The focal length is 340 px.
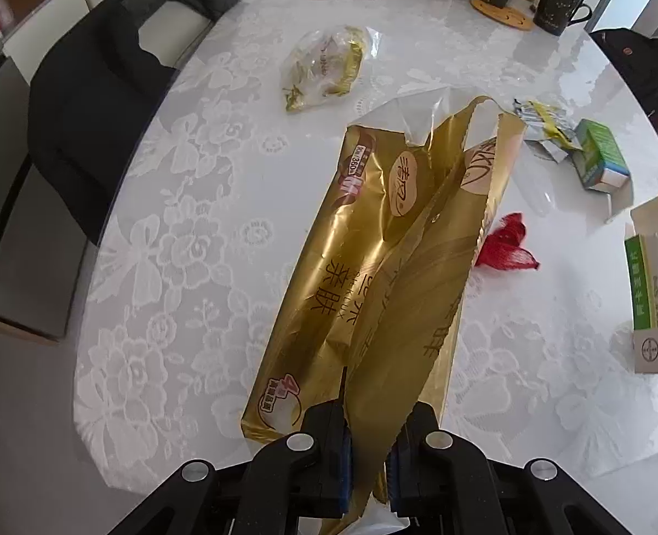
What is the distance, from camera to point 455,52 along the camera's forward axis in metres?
0.384

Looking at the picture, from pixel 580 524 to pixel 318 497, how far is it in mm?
58

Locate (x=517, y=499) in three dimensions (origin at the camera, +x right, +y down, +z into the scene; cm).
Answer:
(4.2, 5.2, 5.4)

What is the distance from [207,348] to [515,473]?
223 mm

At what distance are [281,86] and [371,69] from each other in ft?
0.358

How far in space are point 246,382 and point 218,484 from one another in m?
0.168

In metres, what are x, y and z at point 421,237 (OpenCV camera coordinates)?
(0.026, -0.009, 0.093)

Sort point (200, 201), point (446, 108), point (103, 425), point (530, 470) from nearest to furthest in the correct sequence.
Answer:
1. point (530, 470)
2. point (446, 108)
3. point (103, 425)
4. point (200, 201)

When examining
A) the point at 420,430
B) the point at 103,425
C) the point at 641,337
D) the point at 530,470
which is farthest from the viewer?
the point at 103,425

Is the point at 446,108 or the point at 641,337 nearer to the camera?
the point at 446,108

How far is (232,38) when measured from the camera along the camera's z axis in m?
0.399

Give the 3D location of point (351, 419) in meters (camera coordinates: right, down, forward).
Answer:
(0.005, 0.041, 0.084)

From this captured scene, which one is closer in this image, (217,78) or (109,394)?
(109,394)

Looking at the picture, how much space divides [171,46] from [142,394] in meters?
0.456

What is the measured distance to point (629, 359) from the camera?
0.223 meters

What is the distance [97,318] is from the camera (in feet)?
0.805

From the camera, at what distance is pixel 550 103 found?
35.4 centimetres

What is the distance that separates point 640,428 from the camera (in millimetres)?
195

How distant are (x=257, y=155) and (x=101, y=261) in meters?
0.179

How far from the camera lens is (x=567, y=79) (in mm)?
388

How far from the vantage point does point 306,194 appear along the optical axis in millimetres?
286

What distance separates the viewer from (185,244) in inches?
10.62

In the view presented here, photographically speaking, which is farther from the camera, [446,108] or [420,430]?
[446,108]
